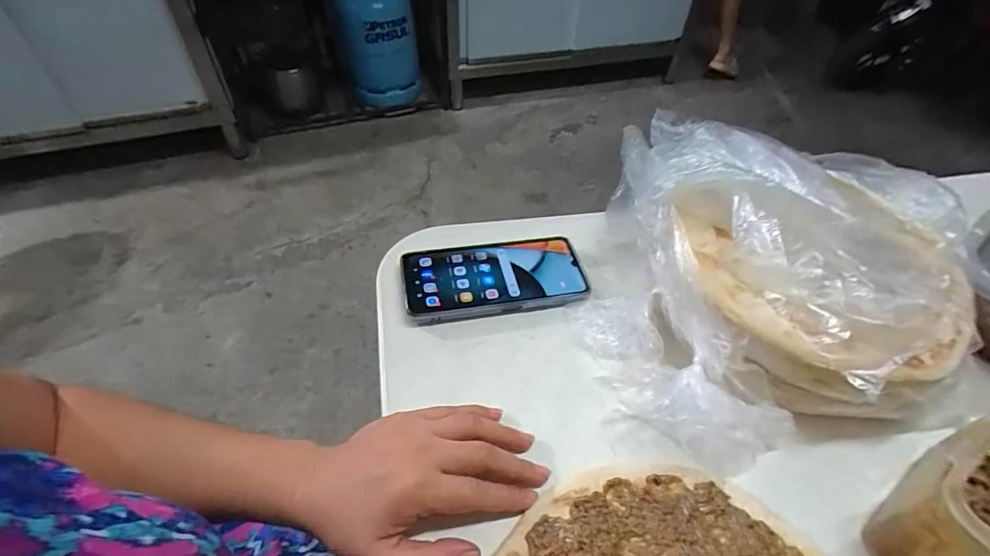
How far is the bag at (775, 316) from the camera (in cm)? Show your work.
Opposite edges: (573, 311), (975, 311)
Real size across the line of sight ≈ 33.7 cm
Size in pixels = 975 − 573 = 402 px
Focal length ≈ 470 px
Depth = focal length × real size / size in pixels = 470 × 33.7 / 402 = 39.4 cm
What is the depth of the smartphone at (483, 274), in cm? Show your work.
Opposite edges: (404, 292), (582, 267)
Real size across the line of sight ≈ 16.8 cm
Size in pixels = √((582 − 404)² + (292 − 267)²) = 180 px
Depth = focal length × real size / size in pixels = 470 × 16.8 / 180 = 43.9 cm
